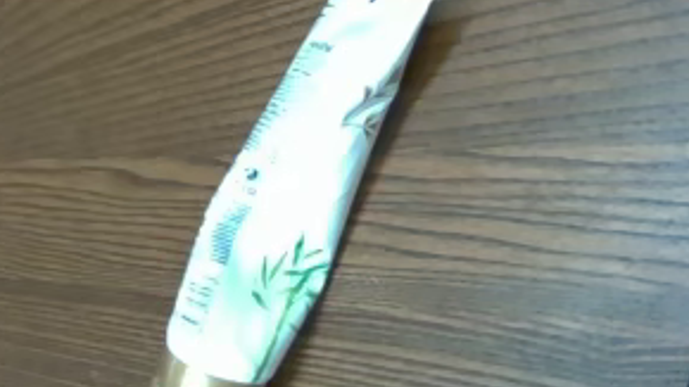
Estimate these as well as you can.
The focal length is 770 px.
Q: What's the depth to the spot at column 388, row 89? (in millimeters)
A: It's roughly 324mm from the lens.
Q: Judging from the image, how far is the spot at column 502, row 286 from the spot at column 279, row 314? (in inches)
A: It comes to 4in.
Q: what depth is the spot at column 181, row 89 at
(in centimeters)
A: The camera is 42cm from the spot at column 181, row 89.
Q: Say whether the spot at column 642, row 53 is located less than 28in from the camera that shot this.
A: Yes.
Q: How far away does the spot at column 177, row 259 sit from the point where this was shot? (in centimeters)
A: The camera is 41cm from the spot at column 177, row 259.
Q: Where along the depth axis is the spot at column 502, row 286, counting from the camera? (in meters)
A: Roughly 0.32m from the viewpoint.
